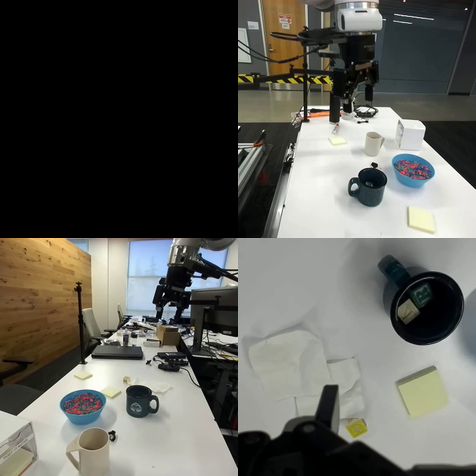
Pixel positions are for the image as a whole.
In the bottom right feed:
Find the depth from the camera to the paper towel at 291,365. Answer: 54.4 centimeters.
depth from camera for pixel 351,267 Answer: 48.8 centimeters.
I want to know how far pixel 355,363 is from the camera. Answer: 54.8 centimeters.
